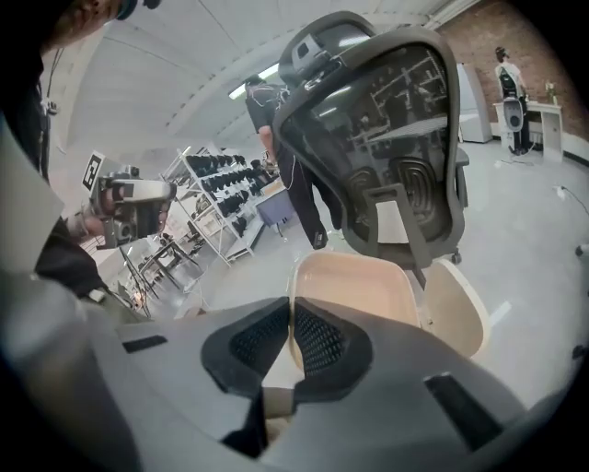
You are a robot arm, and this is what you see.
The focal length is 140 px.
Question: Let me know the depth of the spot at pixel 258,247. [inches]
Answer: 95 inches

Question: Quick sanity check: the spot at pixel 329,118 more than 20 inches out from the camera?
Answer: no

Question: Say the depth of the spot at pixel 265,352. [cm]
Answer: 8 centimetres

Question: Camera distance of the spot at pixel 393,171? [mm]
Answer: 352 millimetres

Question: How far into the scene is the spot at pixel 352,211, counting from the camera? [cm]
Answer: 55 centimetres

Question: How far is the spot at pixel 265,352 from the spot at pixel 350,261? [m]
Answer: 0.12 metres

